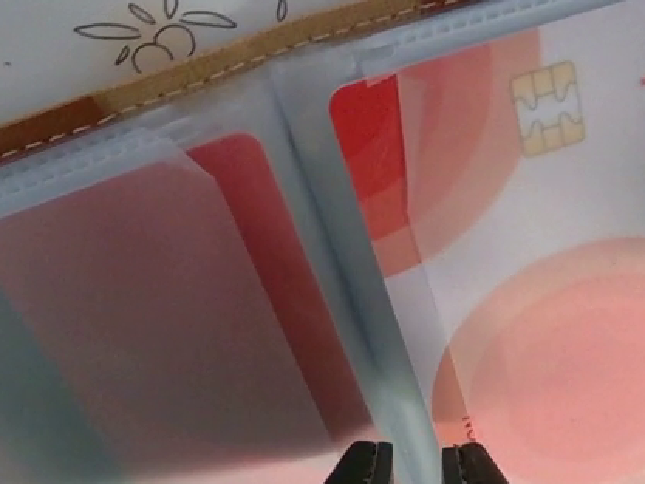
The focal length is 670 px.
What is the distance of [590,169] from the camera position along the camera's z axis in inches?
3.49

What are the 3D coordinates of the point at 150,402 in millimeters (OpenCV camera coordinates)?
(-23, 22, 95)

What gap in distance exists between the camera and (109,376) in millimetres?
92

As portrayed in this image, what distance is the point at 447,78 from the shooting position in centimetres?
8.3

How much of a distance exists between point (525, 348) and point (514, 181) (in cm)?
2.8

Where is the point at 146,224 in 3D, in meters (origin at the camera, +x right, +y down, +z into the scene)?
(-0.021, -0.002, 0.085)

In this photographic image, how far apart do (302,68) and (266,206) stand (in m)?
0.018

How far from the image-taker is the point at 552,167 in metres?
0.088

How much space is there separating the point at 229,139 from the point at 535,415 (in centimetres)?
6.5

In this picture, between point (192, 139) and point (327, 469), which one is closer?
point (192, 139)

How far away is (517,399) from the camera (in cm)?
10.4

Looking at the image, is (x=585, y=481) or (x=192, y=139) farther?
(x=585, y=481)

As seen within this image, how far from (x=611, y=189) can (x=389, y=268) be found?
1.31 inches

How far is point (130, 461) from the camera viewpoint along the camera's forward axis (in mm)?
99

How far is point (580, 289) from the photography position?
0.096m

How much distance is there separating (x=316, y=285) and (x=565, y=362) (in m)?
0.042

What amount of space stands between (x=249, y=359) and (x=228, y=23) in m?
0.045

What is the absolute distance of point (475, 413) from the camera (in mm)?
104

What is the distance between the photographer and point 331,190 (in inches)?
3.43

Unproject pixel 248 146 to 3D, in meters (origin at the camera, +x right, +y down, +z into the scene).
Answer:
(-0.009, -0.012, 0.083)

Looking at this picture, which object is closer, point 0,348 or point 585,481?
point 0,348
